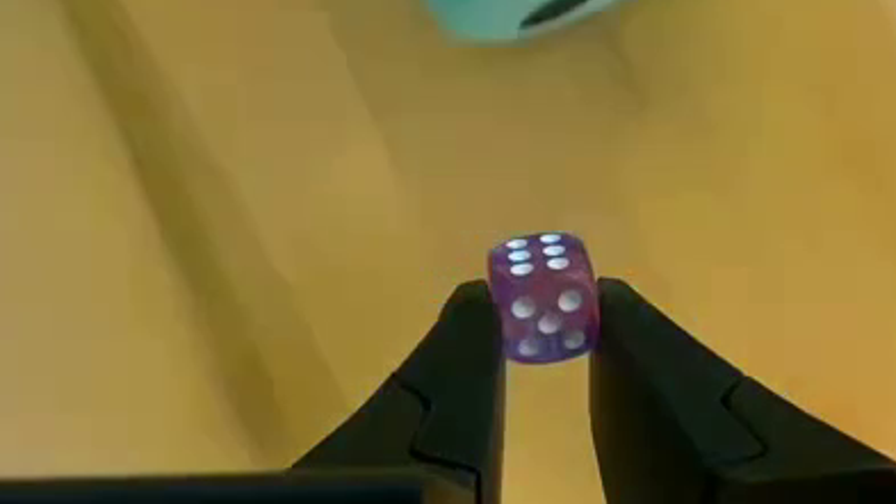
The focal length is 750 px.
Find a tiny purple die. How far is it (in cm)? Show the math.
Location: (541, 295)
Opposite edges: (532, 236), (560, 360)
Size in the image = sqrt((560 - 532)^2 + (360 - 236)^2) = 127 px
Actual size ≈ 1.8 cm
Distance = focal length * actual size / size in the image = 750 * 1.8 / 127 = 10.6 cm
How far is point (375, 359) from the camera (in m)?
0.169
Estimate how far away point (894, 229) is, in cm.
16.4
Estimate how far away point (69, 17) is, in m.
0.173
